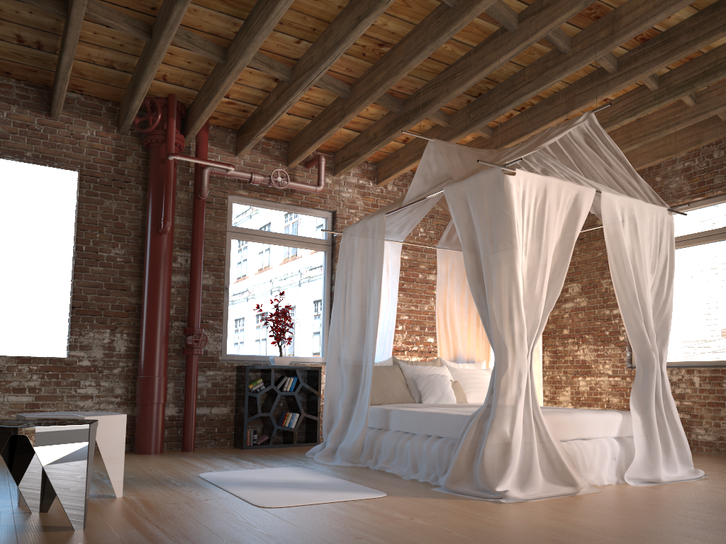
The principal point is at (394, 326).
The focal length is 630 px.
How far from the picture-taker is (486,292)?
162 inches

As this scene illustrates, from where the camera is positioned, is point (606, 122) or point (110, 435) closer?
point (110, 435)

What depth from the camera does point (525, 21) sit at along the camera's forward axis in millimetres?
4733

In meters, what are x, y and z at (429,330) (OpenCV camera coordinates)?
(0.46, 0.06, 7.96)

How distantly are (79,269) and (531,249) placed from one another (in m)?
4.20

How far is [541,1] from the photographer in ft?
15.1

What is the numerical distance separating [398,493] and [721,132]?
5158mm

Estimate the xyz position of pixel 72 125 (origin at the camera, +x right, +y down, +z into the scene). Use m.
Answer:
(-3.03, -1.89, 5.88)

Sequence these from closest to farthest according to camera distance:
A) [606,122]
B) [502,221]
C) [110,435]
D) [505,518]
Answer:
[505,518], [110,435], [502,221], [606,122]

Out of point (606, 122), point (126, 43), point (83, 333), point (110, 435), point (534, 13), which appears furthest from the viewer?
point (606, 122)

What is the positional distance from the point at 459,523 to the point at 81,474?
1.82 meters

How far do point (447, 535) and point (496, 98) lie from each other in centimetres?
436

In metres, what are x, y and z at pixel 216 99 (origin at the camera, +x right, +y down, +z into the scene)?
(-1.57, -1.99, 5.50)

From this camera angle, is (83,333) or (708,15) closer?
(708,15)

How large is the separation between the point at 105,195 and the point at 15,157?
31.5 inches

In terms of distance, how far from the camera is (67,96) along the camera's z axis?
5871 millimetres

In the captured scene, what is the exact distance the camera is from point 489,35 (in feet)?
16.7

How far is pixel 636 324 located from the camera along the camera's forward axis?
471cm

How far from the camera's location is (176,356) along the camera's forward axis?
20.5ft

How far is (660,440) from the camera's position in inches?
184

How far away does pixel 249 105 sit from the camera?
619 cm

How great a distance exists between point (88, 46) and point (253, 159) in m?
2.01

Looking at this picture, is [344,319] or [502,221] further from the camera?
[344,319]
